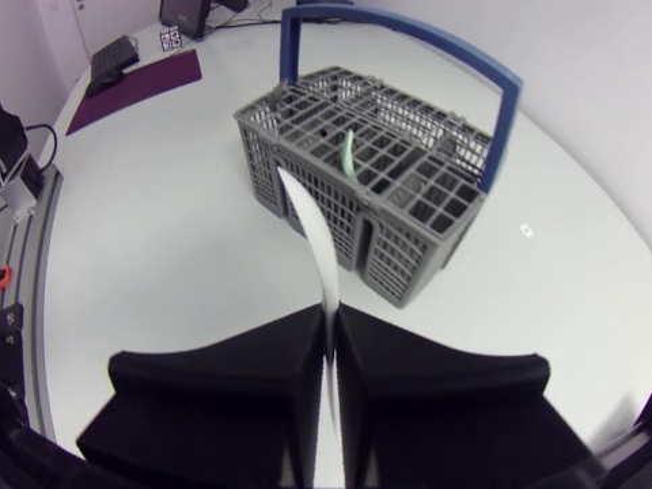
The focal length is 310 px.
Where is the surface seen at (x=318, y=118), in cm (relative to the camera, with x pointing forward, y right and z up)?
(25.2, -0.7, 10.8)

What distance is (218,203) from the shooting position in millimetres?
357

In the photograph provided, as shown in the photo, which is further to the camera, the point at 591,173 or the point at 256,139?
the point at 591,173

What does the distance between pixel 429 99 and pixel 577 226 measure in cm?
34.2

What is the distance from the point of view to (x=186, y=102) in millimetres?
500

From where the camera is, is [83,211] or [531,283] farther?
[83,211]

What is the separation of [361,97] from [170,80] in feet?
1.756

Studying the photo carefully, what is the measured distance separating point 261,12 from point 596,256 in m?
1.209

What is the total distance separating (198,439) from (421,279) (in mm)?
220

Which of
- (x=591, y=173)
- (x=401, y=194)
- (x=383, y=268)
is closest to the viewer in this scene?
(x=401, y=194)

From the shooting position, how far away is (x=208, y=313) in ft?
0.919

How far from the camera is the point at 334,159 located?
234mm

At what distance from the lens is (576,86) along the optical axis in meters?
0.367

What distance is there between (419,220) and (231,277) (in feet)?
0.632

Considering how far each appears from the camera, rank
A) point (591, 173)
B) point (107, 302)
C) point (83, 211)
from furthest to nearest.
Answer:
point (591, 173)
point (83, 211)
point (107, 302)

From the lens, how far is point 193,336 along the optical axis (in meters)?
0.266

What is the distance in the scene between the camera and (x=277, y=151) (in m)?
0.252

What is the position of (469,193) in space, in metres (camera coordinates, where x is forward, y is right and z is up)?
(0.209, 0.106, 0.037)

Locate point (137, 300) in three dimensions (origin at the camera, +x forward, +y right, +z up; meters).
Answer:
(0.283, -0.201, -0.062)

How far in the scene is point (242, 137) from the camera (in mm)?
284

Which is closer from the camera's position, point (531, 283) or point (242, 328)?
point (242, 328)

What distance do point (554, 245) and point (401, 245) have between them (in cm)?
26.6

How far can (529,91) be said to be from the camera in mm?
477
